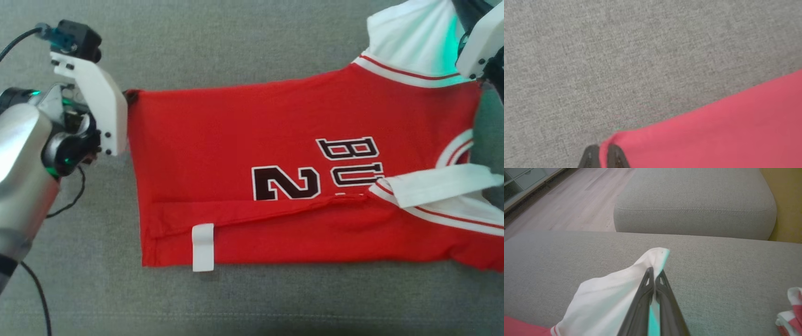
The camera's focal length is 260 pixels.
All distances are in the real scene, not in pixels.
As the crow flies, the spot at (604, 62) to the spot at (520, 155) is 6.5cm.
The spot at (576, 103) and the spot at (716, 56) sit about 8.2cm from each other.
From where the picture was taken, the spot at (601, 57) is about 13.9cm away.
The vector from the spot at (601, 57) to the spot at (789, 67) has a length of 10.8cm.
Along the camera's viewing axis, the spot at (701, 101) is 14.5cm out.
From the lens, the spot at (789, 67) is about 16.7cm away.
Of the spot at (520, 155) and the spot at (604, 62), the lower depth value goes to the spot at (520, 155).
